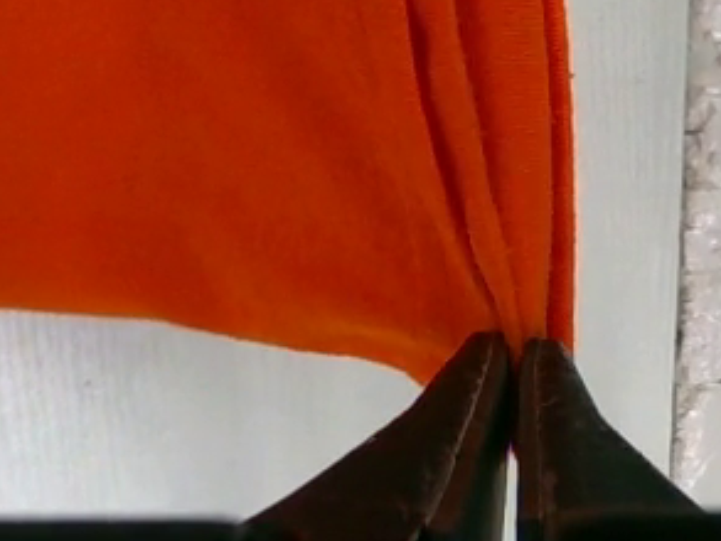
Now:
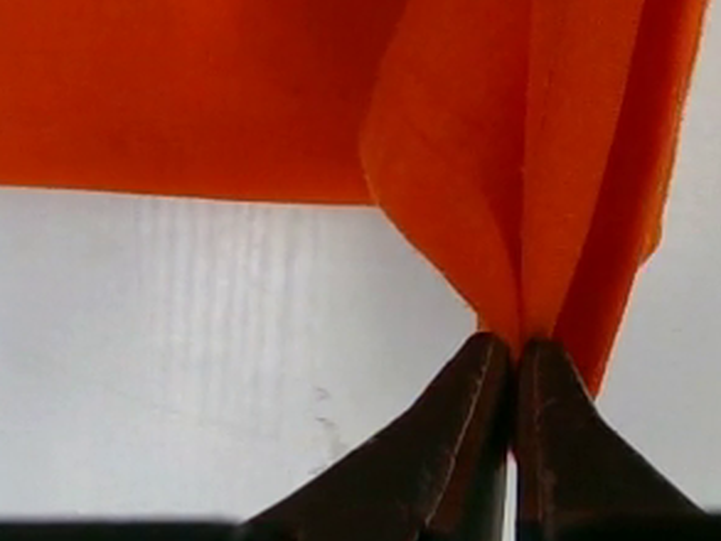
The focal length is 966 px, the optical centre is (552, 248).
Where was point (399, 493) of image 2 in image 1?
on the gripper
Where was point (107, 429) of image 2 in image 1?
out of view
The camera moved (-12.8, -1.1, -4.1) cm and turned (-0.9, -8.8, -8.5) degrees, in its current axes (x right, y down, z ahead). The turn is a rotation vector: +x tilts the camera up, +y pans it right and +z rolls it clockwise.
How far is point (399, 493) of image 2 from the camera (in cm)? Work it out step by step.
Match in image 1: it moves with the camera, so can't triangulate
Estimated depth ≈ 8.6 cm
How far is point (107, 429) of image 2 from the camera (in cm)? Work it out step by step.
Match in image 1: out of view, so can't triangulate
Estimated depth ≈ 27.7 cm
